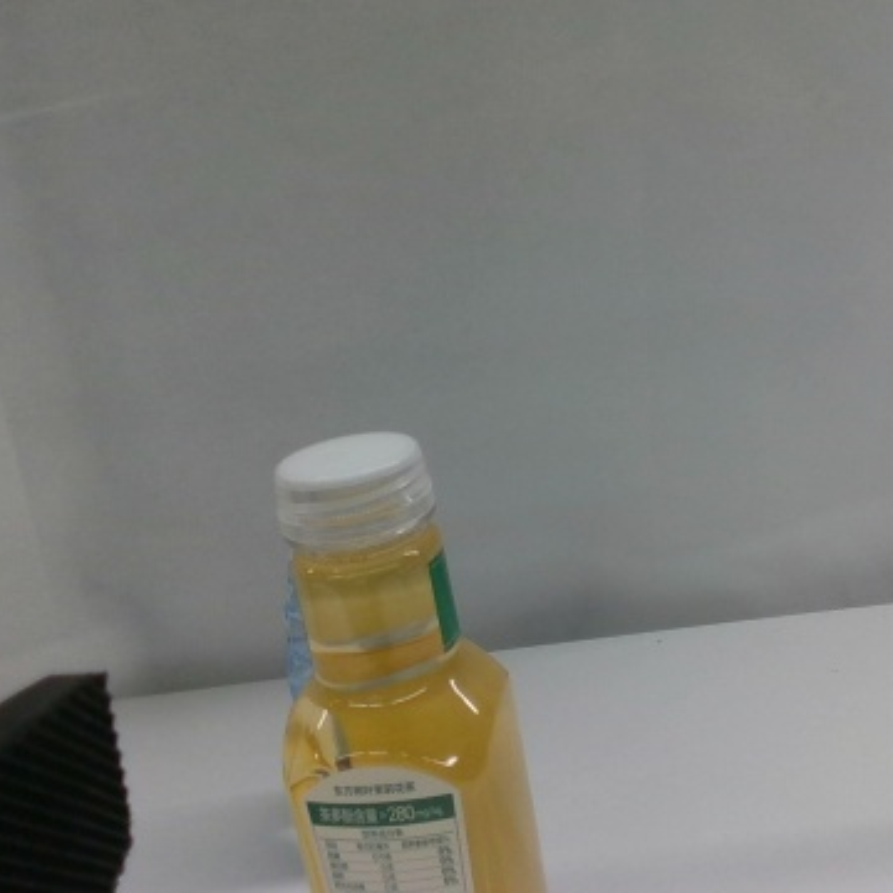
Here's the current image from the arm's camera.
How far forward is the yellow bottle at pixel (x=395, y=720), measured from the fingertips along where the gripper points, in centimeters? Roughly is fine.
15 centimeters
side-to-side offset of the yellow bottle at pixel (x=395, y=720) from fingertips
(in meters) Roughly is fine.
left by 0.04 meters
